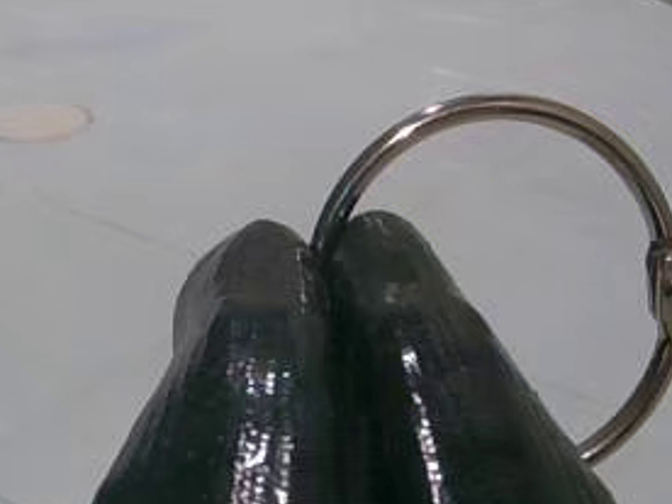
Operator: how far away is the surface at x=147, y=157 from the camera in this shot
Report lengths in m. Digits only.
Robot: 0.381
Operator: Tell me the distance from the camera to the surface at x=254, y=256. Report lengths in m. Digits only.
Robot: 0.087
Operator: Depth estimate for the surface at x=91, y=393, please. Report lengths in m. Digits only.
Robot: 0.244
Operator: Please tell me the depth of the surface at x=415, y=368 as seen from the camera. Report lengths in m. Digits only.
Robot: 0.072
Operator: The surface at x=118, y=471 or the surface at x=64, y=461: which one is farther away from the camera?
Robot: surface at x=64, y=461
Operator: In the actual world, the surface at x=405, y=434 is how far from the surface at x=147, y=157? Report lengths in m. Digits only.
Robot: 0.327
